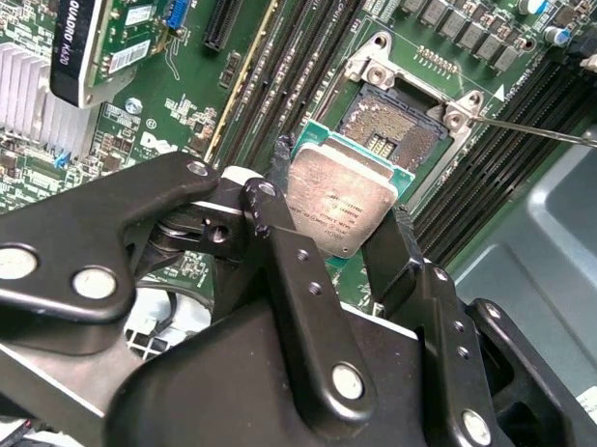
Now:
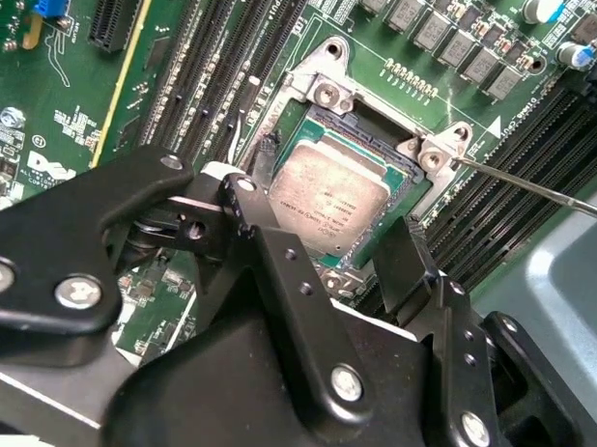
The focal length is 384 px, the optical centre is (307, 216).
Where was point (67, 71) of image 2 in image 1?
[178, 68]
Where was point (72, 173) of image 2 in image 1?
[175, 147]
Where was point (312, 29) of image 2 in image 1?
[364, 27]
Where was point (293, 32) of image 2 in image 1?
[350, 30]
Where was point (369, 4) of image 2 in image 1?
[408, 7]
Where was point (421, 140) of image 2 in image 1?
[445, 106]
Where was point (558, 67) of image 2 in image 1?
[545, 45]
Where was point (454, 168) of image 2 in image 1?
[470, 126]
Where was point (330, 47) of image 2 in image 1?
[377, 39]
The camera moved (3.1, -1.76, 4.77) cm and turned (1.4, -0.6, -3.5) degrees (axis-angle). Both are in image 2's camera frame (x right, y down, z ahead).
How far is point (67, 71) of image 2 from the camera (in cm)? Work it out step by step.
Match in image 1: (178, 68)
Lens distortion: small
With the camera's turn undone = (178, 68) rotated by (-1.4, 0.6, 3.5) degrees = (192, 72)
Parallax in x = 192 - 67 = 125 px
Pixels from centre = 192 - 307 = -115 px
Depth = (focal length * move right - pixels from centre * move ahead) / parallax = (384 * 3.1 - (-115) * 4.77) / 125 = (1190.4 - (-548.55)) / 125 = 1738.95 / 125 = 13.9 cm
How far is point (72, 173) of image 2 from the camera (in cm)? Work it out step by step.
Match in image 1: (175, 147)
Lens distortion: small
With the camera's turn undone = (175, 147) rotated by (-1.4, 0.6, 3.5) degrees = (184, 149)
Parallax in x = 184 - 72 = 112 px
Pixels from centre = 184 - 307 = -123 px
Depth = (focal length * move right - pixels from centre * move ahead) / parallax = (384 * 3.1 - (-123) * 4.77) / 112 = (1190.4 - (-586.71)) / 112 = 1777.11 / 112 = 15.9 cm
